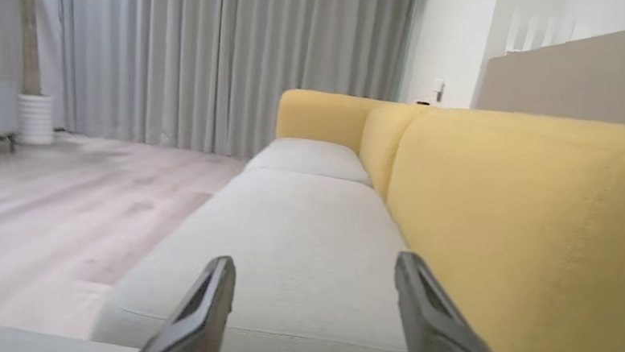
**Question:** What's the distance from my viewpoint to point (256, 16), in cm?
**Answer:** Roughly 352 cm

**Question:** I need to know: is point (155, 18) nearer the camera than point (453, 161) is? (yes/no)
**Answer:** No

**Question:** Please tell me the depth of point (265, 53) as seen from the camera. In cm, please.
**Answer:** Roughly 357 cm

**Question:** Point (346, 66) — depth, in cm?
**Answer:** Roughly 359 cm

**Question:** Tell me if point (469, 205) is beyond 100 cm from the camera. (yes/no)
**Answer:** No

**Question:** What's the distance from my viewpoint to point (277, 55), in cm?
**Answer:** Roughly 358 cm

